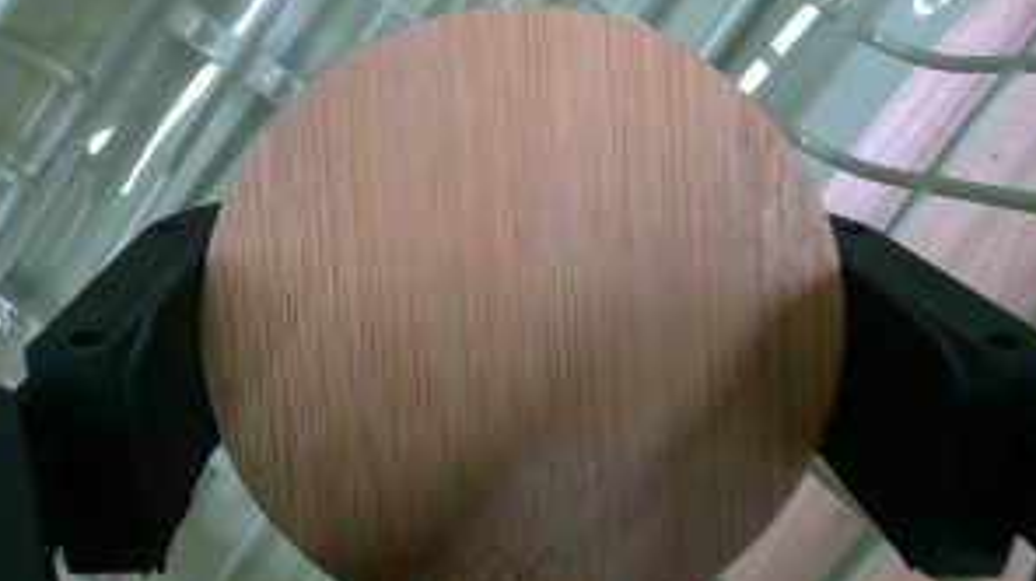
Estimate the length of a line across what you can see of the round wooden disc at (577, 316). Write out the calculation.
Physical size ≈ 6.0 cm
Edge pixels: (204, 316), (841, 316)
Size in the image = 841 - 204 = 637 px
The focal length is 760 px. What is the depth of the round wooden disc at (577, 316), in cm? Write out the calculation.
Depth = focal length × physical size / size in the image = 760 × 6.0 / 637 = 7.2 cm
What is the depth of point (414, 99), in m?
0.070
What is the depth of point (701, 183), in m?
0.069
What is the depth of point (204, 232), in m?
0.086
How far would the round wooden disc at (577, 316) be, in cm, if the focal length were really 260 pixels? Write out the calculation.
Depth = focal length × physical size / size in the image = 260 × 6.0 / 637 = 2.4 cm
